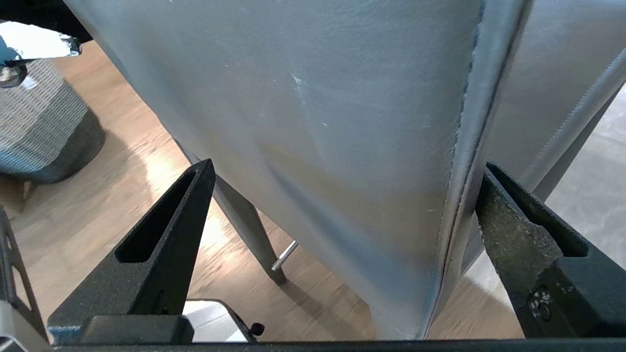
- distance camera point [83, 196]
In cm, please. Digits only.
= 116.3
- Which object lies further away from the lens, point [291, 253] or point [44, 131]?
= point [44, 131]
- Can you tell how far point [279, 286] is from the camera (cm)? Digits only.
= 79.5
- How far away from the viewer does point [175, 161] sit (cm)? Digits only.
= 114.5
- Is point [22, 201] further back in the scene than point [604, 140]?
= Yep
